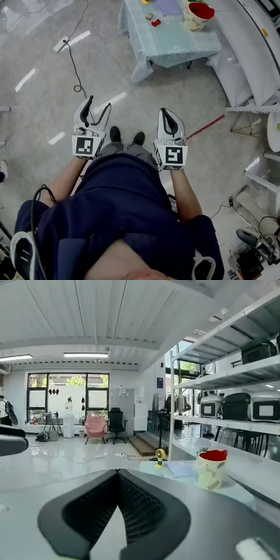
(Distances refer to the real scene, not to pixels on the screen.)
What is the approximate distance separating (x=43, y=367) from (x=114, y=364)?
2.880 metres

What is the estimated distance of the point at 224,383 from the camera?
1.427 meters

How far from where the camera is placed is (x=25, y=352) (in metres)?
2.677

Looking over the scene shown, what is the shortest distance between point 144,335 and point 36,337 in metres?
2.794

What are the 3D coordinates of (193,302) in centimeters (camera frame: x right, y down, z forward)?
(99.5, -196.3, 158.7)

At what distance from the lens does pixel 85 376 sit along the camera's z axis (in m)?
4.483

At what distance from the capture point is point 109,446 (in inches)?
138.64

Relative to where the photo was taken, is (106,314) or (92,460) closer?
(106,314)

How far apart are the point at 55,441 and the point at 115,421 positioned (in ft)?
6.762

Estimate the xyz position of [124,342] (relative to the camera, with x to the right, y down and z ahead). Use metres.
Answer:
(-0.362, -1.976, 2.841)

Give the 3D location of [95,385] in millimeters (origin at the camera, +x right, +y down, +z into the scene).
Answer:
(-1721, -1374, 4599)

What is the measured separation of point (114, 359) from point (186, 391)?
342.2 centimetres

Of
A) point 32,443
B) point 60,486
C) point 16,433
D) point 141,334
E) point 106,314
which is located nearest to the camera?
point 60,486

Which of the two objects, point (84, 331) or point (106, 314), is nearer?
point (106, 314)

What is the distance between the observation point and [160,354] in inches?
129.46

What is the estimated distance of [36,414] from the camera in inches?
157.17

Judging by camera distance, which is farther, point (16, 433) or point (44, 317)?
point (44, 317)

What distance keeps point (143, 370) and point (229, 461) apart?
4291 mm

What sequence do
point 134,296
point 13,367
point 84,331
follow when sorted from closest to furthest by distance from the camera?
point 134,296 < point 84,331 < point 13,367

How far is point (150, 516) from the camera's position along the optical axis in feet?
0.232

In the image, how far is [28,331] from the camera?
1.784 metres

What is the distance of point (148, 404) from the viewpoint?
492.8 centimetres

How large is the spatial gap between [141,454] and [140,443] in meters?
0.645
